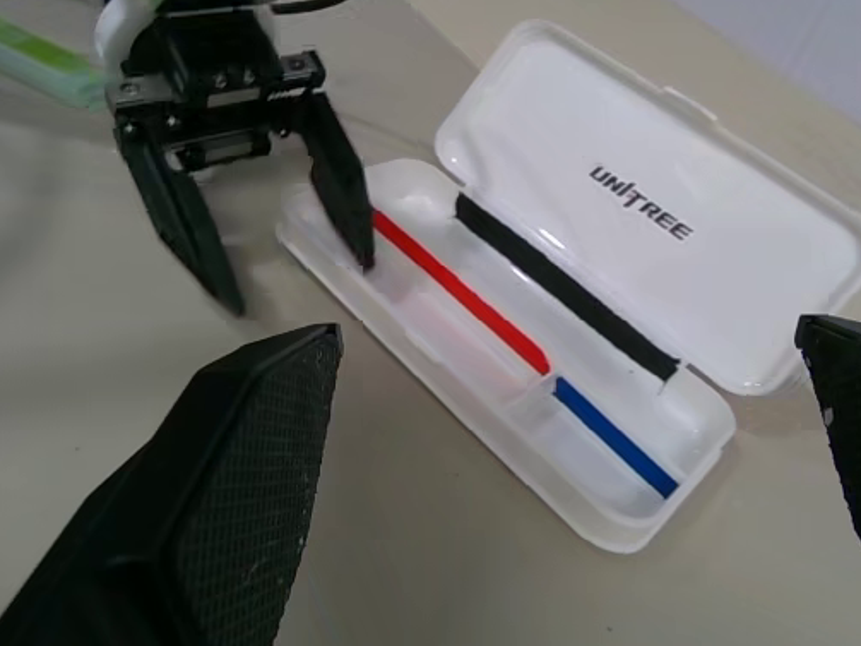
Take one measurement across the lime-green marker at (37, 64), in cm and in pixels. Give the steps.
True size ≈ 2.5 cm
Endpoints: (28, 84), (49, 39)
Size in the image = √((49 - 28)² + (84 - 39)²) = 50 px
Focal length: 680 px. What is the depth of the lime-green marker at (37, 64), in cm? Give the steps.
Distance from the camera = focal length × true size / size in the image = 680 × 2.5 / 50 = 34.0 cm
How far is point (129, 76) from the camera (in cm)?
23.8
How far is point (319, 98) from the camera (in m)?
0.271
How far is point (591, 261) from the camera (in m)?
0.286
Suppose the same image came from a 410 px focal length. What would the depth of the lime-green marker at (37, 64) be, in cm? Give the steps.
Distance from the camera = focal length × true size / size in the image = 410 × 2.5 / 50 = 20.5 cm
